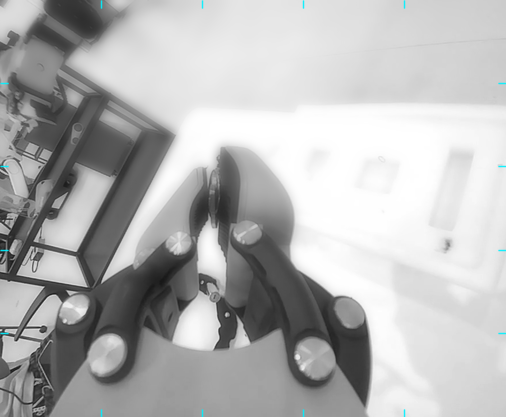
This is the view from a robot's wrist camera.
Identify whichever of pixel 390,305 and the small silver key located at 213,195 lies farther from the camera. pixel 390,305
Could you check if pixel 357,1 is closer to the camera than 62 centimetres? nope
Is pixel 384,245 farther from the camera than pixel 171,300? yep
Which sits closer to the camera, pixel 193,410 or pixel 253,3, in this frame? pixel 193,410
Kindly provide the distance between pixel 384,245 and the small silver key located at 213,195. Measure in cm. ~30.2 centimetres
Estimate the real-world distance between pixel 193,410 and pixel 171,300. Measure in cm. ~3.3 centimetres
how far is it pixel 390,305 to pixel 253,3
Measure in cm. ~227.2 centimetres
